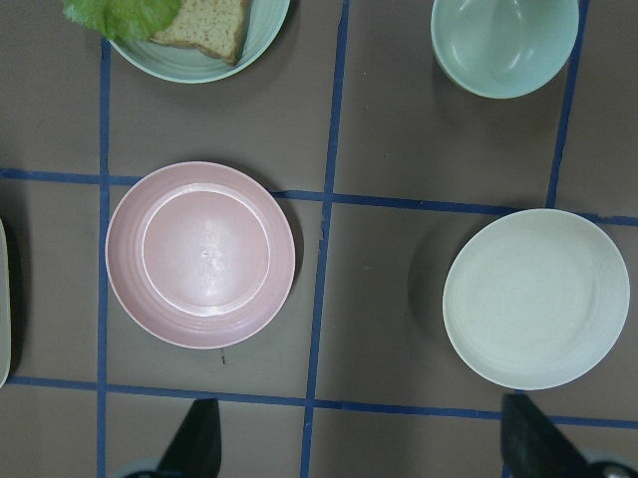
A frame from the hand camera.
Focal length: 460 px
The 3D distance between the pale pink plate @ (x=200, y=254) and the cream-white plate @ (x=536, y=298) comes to 0.375 m.
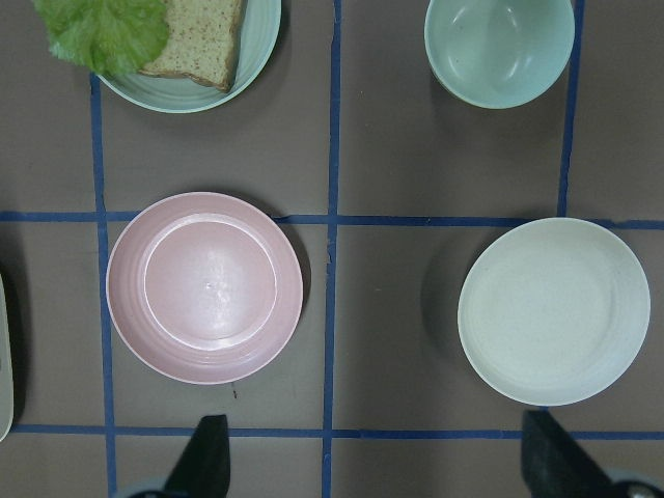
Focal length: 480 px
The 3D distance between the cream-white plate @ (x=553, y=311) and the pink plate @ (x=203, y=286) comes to 0.375 m.
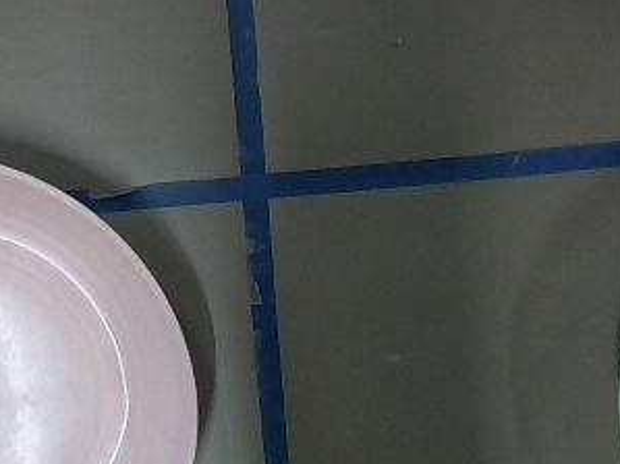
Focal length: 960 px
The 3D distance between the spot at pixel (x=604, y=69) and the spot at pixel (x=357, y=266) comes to 0.119 m.
